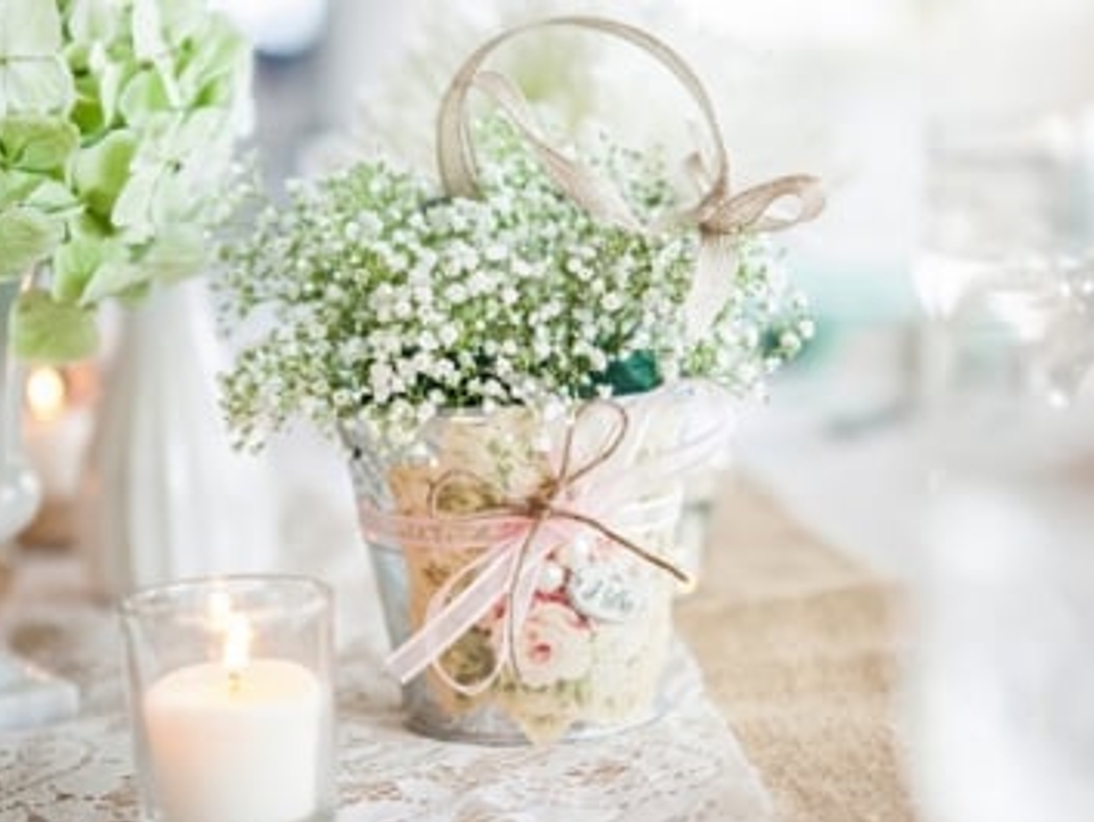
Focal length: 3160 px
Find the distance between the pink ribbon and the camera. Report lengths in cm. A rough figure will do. Roughly 98 centimetres from the viewpoint.
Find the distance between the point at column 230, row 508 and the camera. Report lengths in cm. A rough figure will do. Roughly 125 centimetres from the viewpoint.
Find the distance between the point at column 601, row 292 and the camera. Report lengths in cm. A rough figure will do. Roughly 97 centimetres from the viewpoint.
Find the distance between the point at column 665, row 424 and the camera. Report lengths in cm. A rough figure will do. Roughly 100 centimetres from the viewpoint.
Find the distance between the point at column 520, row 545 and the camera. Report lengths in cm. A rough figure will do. Roughly 99 centimetres from the viewpoint.
